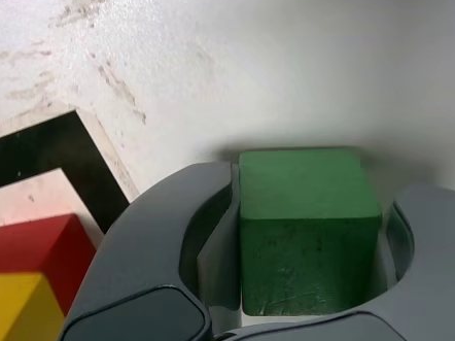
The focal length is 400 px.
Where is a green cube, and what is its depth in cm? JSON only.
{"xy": [307, 230], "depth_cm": 10.3}
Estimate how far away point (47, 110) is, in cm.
14.0
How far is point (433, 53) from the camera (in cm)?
12.0
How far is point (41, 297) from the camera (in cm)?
13.4
